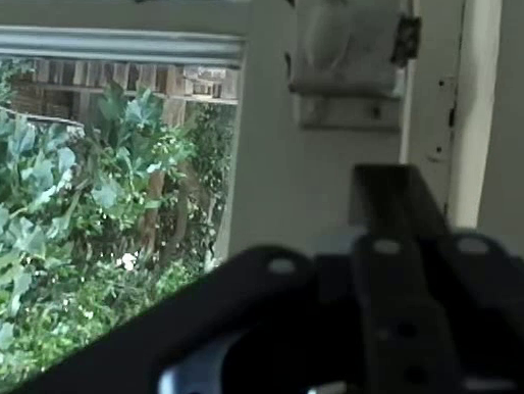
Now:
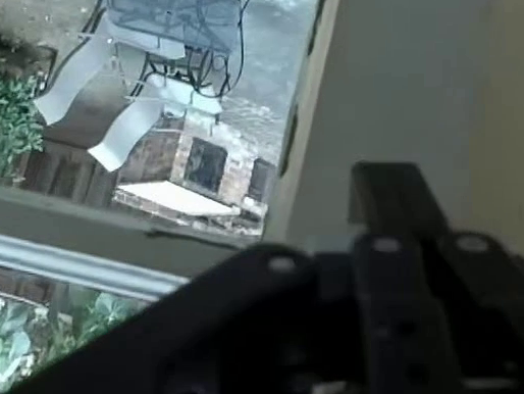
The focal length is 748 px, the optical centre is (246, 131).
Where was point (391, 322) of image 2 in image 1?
on the gripper
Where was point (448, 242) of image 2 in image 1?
on the gripper
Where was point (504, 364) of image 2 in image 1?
on the gripper
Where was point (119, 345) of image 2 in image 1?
on the gripper
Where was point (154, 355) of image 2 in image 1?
on the gripper
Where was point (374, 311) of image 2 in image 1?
on the gripper
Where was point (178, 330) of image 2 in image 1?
on the gripper
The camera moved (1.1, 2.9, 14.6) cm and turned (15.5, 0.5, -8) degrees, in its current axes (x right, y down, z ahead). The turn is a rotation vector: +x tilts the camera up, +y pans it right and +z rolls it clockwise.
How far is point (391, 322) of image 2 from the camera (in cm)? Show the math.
Match in image 1: it moves with the camera, so can't triangulate
Depth: about 9.8 cm
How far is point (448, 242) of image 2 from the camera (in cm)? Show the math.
Match in image 1: it moves with the camera, so can't triangulate
Depth: about 12.9 cm
